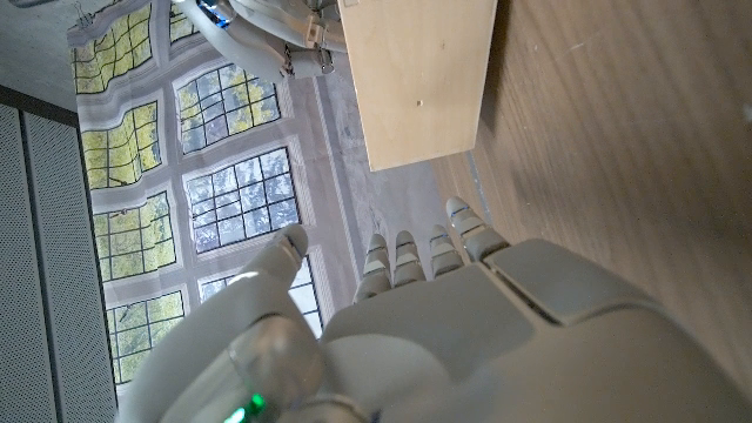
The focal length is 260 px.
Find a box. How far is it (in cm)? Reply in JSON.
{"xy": [424, 76], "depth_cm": 17.2}
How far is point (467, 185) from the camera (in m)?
0.344
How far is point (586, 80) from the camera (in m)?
0.117
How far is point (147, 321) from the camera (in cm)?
65.4
